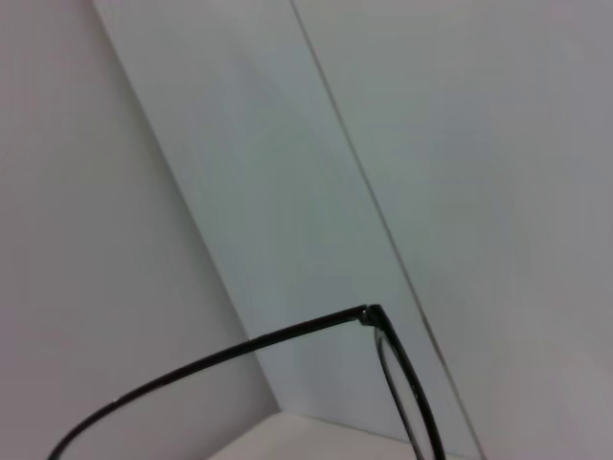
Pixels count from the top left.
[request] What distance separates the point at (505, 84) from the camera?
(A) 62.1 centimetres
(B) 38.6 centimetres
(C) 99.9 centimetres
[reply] B
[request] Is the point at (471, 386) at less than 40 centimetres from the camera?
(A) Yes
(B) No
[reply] B
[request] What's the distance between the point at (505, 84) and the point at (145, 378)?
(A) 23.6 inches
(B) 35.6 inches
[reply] A
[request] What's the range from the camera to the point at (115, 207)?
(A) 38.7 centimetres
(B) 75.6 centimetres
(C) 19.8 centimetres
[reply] B
